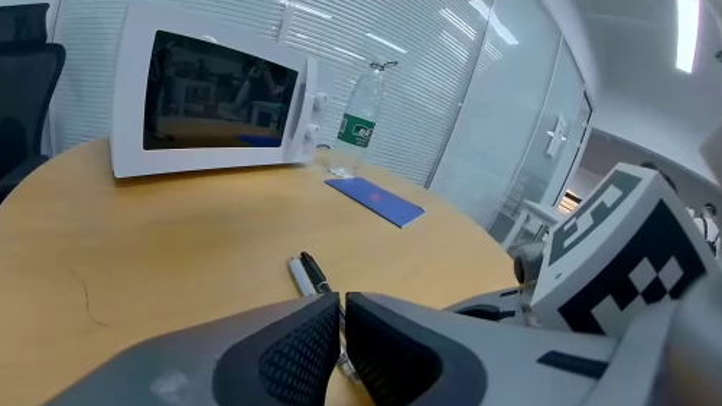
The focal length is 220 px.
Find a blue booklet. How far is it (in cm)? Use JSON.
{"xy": [377, 200], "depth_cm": 49.2}
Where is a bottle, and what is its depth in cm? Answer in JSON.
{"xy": [360, 114], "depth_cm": 52.5}
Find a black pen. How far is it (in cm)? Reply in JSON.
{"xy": [315, 276], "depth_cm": 21.4}
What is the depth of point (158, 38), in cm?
19.6
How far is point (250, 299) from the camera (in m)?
0.175
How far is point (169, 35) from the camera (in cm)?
20.6
